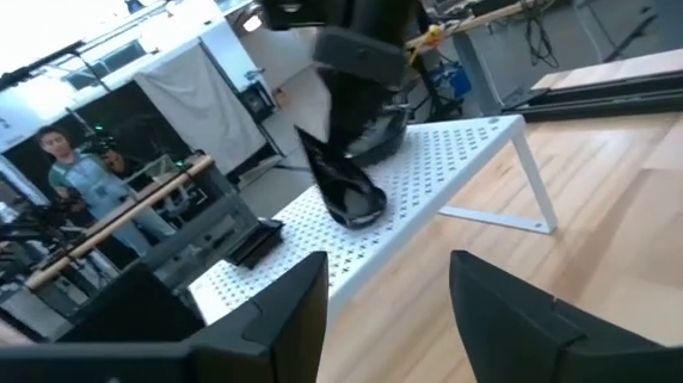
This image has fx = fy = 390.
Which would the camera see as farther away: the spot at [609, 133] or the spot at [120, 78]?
The spot at [120, 78]
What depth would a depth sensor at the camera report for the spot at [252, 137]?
About 176.2 in
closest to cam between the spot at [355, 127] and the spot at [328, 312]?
The spot at [328, 312]
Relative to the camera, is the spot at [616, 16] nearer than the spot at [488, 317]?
No
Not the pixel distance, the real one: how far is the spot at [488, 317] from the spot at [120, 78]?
About 172.6 in
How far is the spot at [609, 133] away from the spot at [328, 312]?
About 17.7 in
